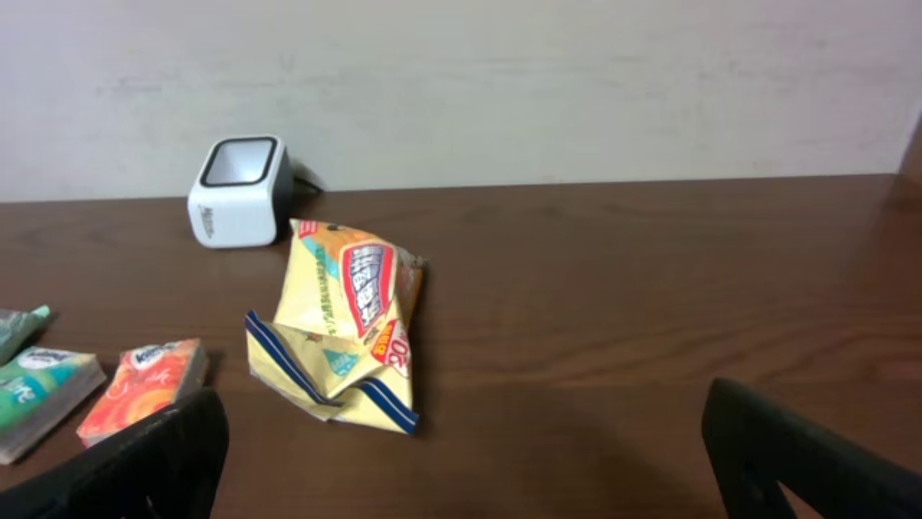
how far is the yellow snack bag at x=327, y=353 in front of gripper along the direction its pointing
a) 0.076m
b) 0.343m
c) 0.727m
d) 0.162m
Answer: d
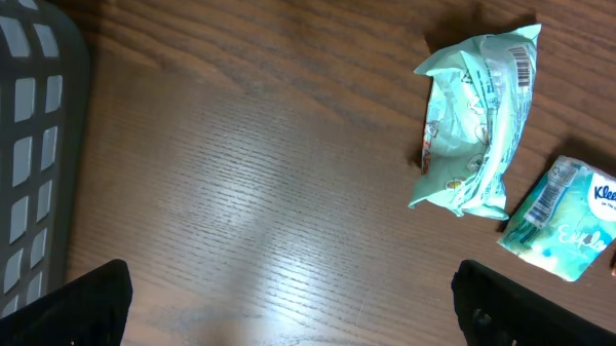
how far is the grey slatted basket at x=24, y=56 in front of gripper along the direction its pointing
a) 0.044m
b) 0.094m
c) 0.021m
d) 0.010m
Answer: b
